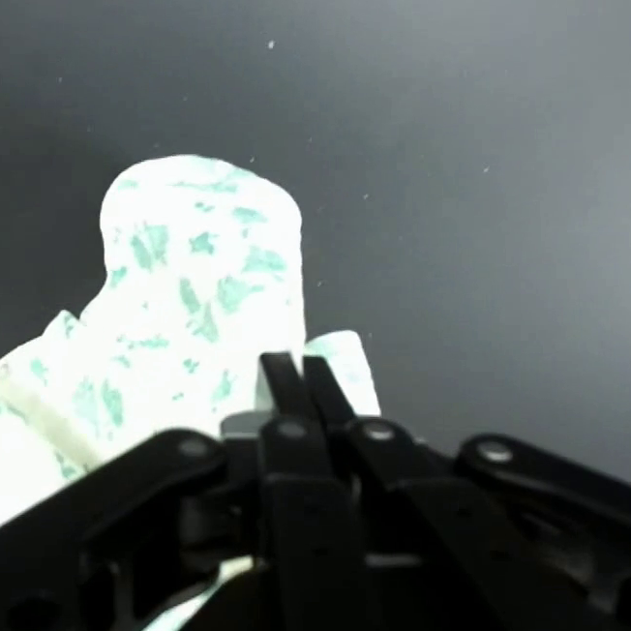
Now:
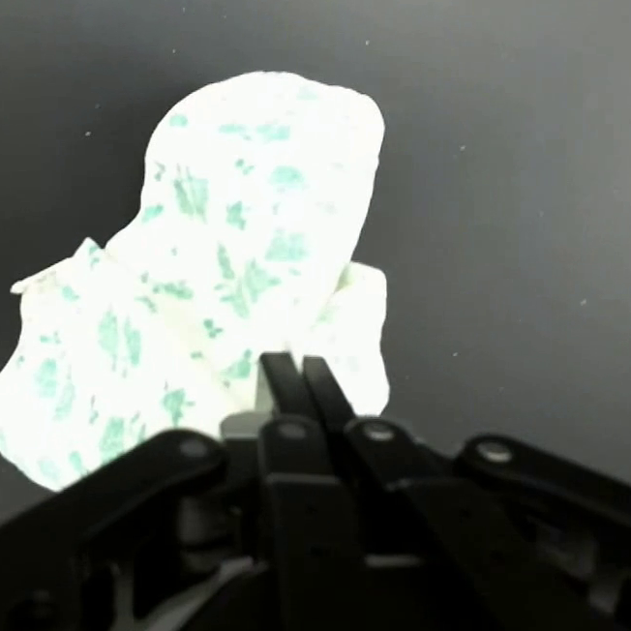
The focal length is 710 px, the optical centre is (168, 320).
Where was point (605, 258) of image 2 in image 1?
[506, 135]
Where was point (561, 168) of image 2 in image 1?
[484, 38]
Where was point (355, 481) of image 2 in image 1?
on the gripper
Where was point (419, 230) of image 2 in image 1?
[350, 69]
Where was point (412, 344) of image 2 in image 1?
[326, 181]
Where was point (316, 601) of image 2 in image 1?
on the gripper
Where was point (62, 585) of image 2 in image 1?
on the gripper
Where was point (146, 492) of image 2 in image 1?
on the gripper
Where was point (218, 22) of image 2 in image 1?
out of view
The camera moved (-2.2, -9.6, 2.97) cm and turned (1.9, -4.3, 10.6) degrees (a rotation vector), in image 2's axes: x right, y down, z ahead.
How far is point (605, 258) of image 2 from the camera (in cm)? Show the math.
Same point in image 1: (506, 135)
Lens distortion: small
Corrected for the turn = (506, 135) rotated by (-1.9, 4.3, -10.6) degrees = (530, 88)
Parallax in y = 88 - 258 = -170 px
Pixels from centre = 88 - 320 = -232 px
Depth = (focal length × move down - pixels from centre × move ahead) / parallax = (710 × (-9.6) - (-232) × 2.97) / (-170) = (-6816 - (-689.04)) / (-170) = -6126.96 / (-170) = 36.0 cm
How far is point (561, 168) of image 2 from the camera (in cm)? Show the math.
Same point in image 1: (484, 38)
Lens distortion: small
Corrected for the turn = (484, 38) rotated by (-1.9, 4.3, -10.6) degrees = (488, -3)
Parallax in y = -3 - 168 = -171 px
Pixels from centre = -3 - 320 = -323 px
Depth = (focal length × move down - pixels from centre × move ahead) / parallax = (710 × (-9.6) - (-323) × 2.97) / (-171) = (-6816 - (-959.31)) / (-171) = -5856.69 / (-171) = 34.2 cm
